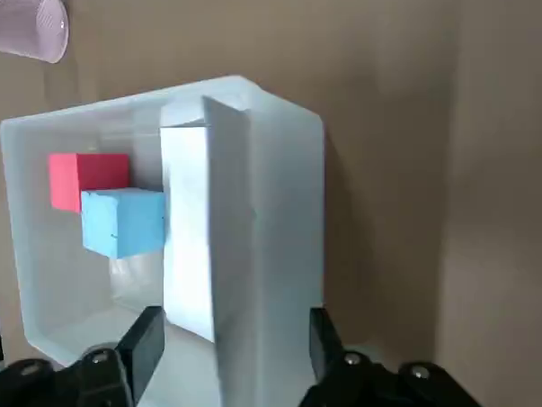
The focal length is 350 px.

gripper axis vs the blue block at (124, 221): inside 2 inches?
No
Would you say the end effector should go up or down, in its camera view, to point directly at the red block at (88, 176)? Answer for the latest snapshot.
Up
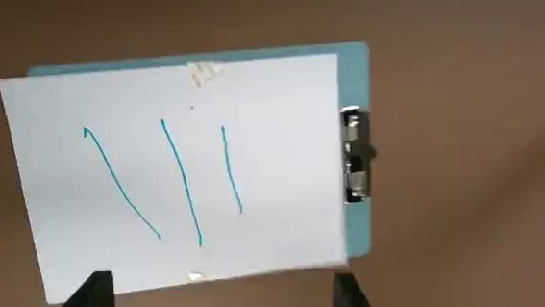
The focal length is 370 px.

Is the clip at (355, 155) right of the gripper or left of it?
Right
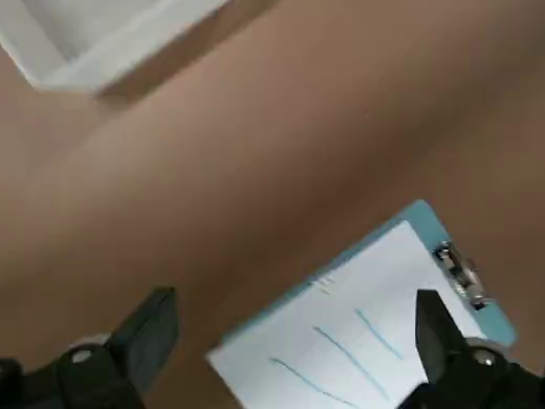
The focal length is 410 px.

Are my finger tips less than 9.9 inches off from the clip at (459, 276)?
No
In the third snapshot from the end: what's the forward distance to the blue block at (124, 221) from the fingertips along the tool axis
7.0 inches
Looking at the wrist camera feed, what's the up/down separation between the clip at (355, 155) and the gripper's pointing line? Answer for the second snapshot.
Up: 1.0 inches
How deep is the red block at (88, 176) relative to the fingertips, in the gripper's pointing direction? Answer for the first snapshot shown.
8.4 inches
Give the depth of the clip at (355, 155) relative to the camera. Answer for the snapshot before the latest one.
14.8 inches
